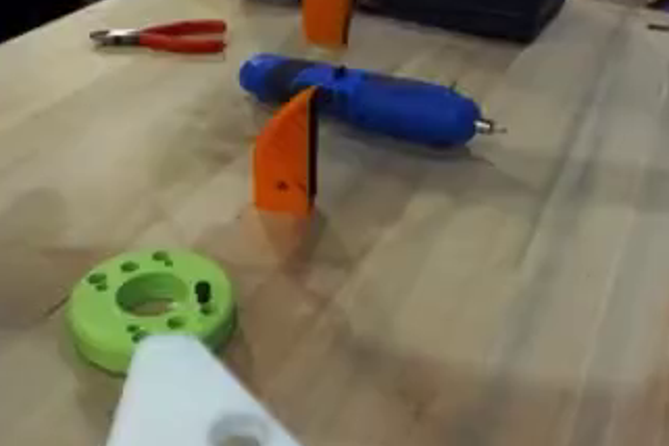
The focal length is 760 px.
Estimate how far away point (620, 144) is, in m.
0.616
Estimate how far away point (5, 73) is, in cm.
68.6
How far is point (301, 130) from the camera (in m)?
0.478
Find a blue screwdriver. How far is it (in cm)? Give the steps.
Location: (407, 109)
Edges: (241, 76), (494, 127)
Size in pixels = sqrt((494 - 241)^2 + (127 - 76)^2) = 258 px
Real size ≈ 21.6 cm
Distance from the camera = focal length * real size / size in pixels = 760 * 21.6 / 258 = 63.6 cm
